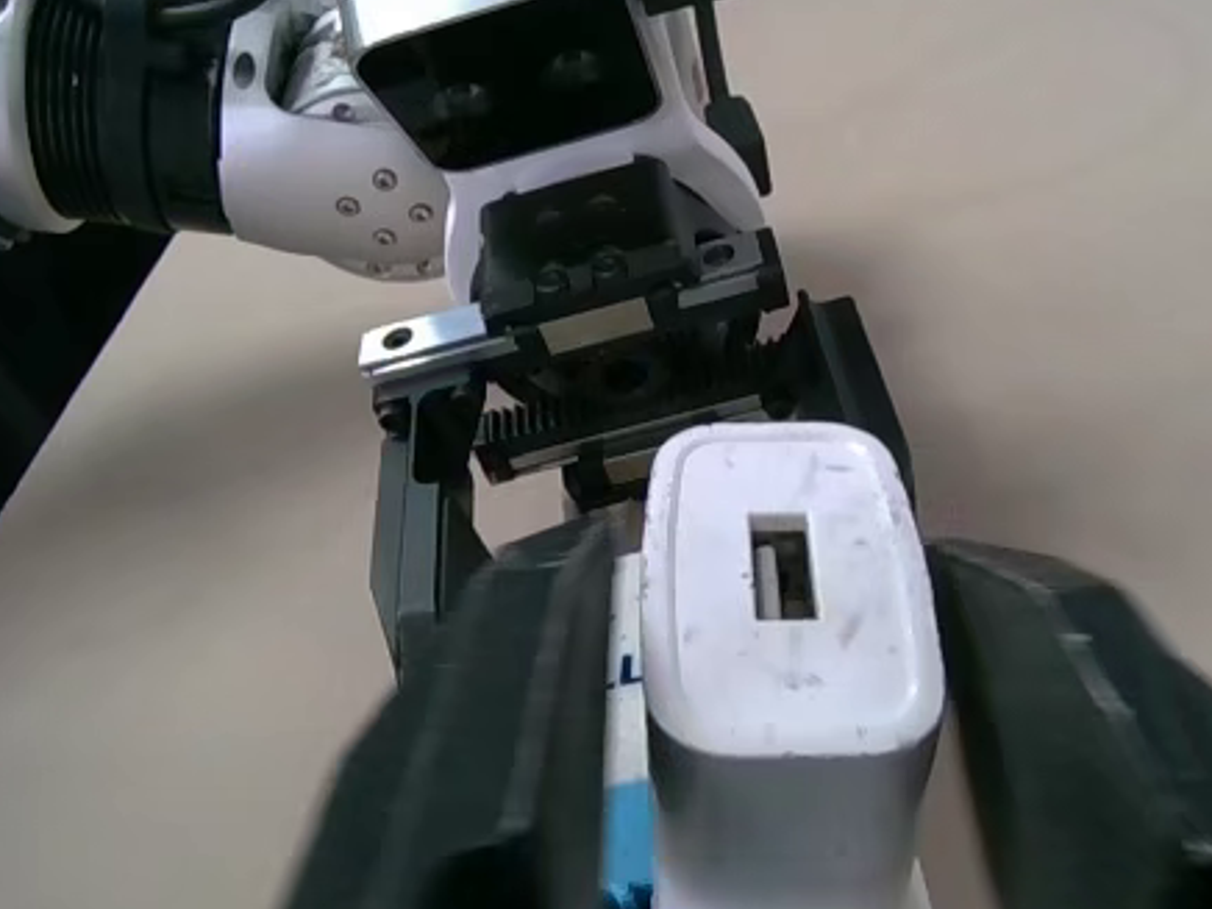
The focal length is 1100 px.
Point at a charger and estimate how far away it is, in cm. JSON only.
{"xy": [790, 679], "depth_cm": 8.5}
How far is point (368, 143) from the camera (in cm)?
24.9
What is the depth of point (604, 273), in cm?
17.8
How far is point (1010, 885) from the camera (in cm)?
8.1
